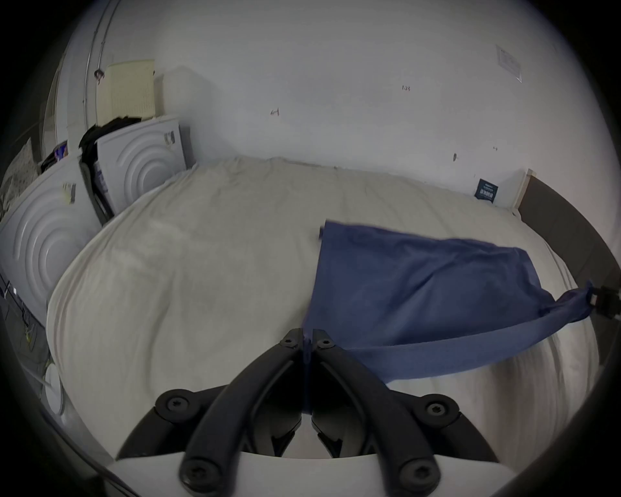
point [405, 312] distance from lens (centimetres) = 22.6
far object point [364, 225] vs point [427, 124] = point [427, 124]
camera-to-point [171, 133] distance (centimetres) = 71.4
